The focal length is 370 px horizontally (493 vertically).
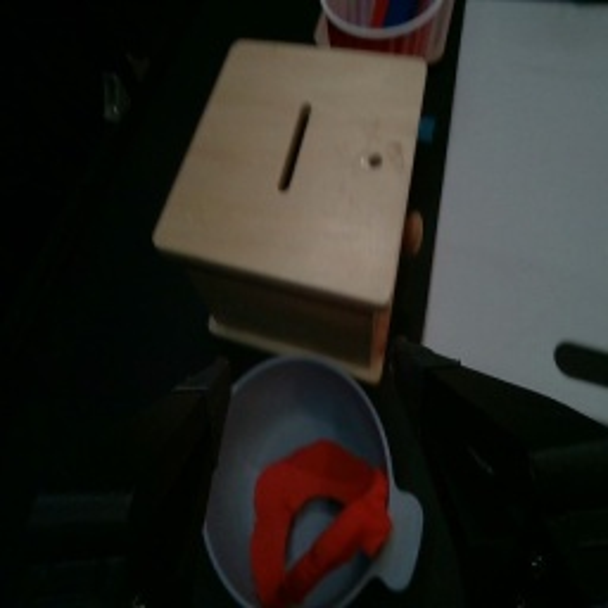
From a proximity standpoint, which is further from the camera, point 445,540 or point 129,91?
point 129,91

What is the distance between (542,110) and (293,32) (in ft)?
0.92

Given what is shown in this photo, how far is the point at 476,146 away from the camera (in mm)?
348

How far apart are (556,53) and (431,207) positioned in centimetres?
18.6

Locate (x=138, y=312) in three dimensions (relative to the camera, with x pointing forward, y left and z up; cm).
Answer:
(35.9, 16.1, -0.4)

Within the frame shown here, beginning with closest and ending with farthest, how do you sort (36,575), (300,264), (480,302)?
(36,575), (300,264), (480,302)

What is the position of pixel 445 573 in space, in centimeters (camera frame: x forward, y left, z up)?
(25.1, -9.5, -13.6)

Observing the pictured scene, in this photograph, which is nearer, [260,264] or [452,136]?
[260,264]

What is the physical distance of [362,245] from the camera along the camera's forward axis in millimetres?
210

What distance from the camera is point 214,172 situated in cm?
24.1

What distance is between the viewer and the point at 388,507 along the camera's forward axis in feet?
0.75

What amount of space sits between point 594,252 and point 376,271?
0.22 metres

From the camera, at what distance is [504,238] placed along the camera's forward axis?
316 mm

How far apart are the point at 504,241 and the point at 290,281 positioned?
8.26 inches

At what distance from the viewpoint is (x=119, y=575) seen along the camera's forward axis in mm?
68

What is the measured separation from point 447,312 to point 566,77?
226mm

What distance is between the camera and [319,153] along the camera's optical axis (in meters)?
0.23

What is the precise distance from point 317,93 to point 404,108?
0.193 feet

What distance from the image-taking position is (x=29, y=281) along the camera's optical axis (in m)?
0.39

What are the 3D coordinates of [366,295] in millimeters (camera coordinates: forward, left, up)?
(199, -33, 4)

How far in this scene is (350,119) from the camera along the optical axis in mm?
239

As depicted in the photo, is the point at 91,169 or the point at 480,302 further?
the point at 91,169

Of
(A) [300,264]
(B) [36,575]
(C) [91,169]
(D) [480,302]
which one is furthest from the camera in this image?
(C) [91,169]
